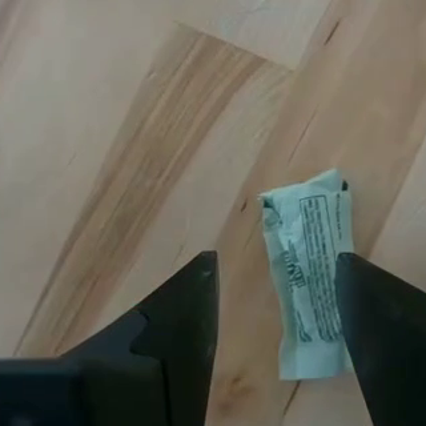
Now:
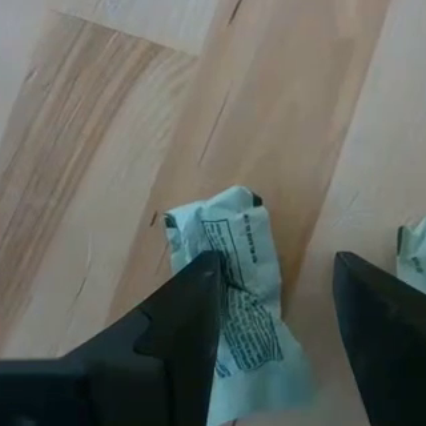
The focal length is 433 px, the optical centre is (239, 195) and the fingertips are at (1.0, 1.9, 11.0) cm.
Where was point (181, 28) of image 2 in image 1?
[283, 45]
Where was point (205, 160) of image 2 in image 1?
[294, 160]
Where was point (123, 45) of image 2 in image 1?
[231, 56]
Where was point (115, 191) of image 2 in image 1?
[213, 178]
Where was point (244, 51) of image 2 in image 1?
[335, 69]
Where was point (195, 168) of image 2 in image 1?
[284, 166]
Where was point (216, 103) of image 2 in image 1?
[307, 111]
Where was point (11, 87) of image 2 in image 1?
[133, 83]
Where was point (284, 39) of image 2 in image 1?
[371, 61]
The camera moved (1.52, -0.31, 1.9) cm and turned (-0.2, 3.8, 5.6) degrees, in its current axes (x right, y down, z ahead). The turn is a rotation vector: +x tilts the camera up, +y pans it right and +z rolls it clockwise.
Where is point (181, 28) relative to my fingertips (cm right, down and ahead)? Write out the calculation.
Same point in image 1: (283, 45)
Lens distortion: small
With the camera's turn undone = (283, 45) rotated by (0.2, -3.8, -5.6) degrees = (239, 42)
Disparity in x = 239 − 181 = 58 px
Pixels from centre = 239 − 239 = 0 px
Depth = (focal length × move right − pixels from centre × move ahead) / disparity = (433 × 1.52 − 0 × 1.9) / 58 = (658.16 − 0) / 58 = 658.16 / 58 = 11.3 cm
Right of the camera = (x − centre x) × depth / focal length = (181 − 239) × 11.3 / 433 = -1.5 cm
Down from the camera = (y − centre y) × depth / focal length = (28 − 195) × 11.3 / 433 = -4.4 cm
From the fingertips = (right, down, depth) − fingertips = (-1.5, -4.4, 11.3) − (1.0, 1.9, 11.0) = (-2.5, -6.3, 0.3) cm
Between the fingers? no
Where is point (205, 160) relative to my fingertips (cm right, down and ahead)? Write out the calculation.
Same point in image 1: (294, 160)
Lens distortion: small
With the camera's turn undone = (294, 160) rotated by (0.2, -3.8, -5.6) degrees = (261, 155)
Disparity in x = 261 − 205 = 56 px
Pixels from centre = 261 − 239 = 22 px
Depth = (focal length × move right − pixels from centre × move ahead) / disparity = (433 × 1.52 − 22 × 1.9) / 56 = (658.16 − 41.8) / 56 = 616.36 / 56 = 11.0 cm
Right of the camera = (x − centre x) × depth / focal length = (205 − 239) × 11.0 / 433 = -0.9 cm
Down from the camera = (y − centre y) × depth / focal length = (160 − 195) × 11.0 / 433 = -0.9 cm
From the fingertips = (right, down, depth) − fingertips = (-0.9, -0.9, 11.0) − (1.0, 1.9, 11.0) = (-1.9, -2.8, 0.0) cm
Between the fingers? no
